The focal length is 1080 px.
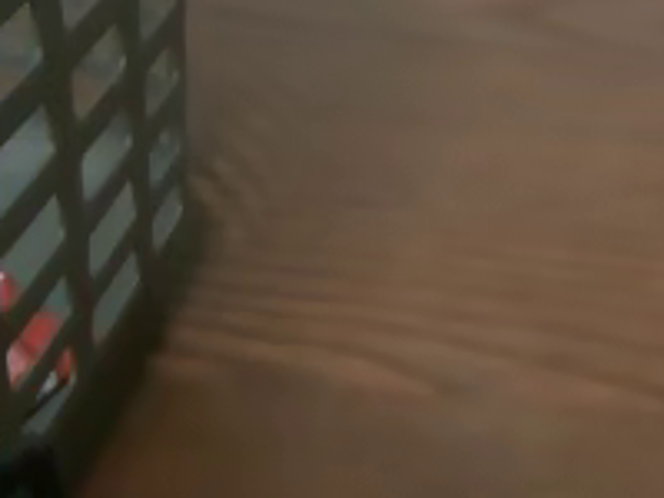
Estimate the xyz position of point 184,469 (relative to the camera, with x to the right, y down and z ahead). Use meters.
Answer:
(-0.037, 0.059, 0.314)

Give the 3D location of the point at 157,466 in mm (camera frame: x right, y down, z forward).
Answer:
(-45, 58, 316)

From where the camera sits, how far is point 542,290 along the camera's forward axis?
0.357 m

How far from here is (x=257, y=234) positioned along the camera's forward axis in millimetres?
390

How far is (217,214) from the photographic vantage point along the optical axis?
0.402 meters

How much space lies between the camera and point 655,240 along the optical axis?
372 millimetres

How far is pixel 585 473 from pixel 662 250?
0.101 m

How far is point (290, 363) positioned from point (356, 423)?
0.106ft

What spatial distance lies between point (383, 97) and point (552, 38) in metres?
0.092

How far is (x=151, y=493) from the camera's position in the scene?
0.309 m

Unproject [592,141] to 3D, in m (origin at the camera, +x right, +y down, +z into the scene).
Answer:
(0.104, -0.043, 0.422)

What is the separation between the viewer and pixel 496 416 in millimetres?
317

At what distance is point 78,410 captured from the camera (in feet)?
1.013

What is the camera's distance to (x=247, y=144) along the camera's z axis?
43.6cm

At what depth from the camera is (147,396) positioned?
1.102 feet

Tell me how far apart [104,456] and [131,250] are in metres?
0.057

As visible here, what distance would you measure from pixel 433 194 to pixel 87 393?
0.482 ft
